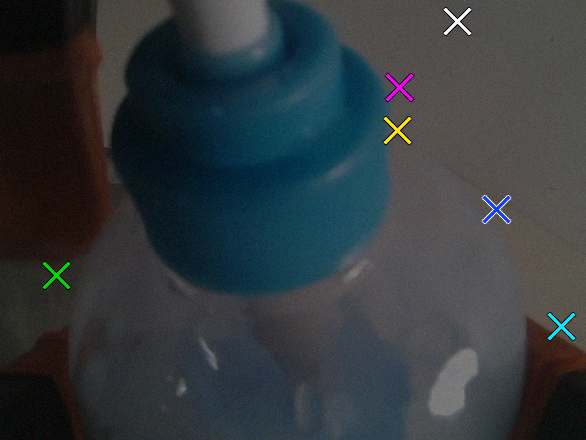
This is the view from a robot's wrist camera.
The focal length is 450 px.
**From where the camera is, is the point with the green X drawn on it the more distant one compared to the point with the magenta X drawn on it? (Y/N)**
N

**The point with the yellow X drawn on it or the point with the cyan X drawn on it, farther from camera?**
The point with the yellow X drawn on it

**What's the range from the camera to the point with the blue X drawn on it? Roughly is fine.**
20 inches

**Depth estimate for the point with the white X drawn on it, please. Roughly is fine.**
18 inches

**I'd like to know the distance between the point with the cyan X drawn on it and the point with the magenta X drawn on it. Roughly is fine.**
11 inches

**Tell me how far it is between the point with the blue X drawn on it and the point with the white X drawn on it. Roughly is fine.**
8 inches

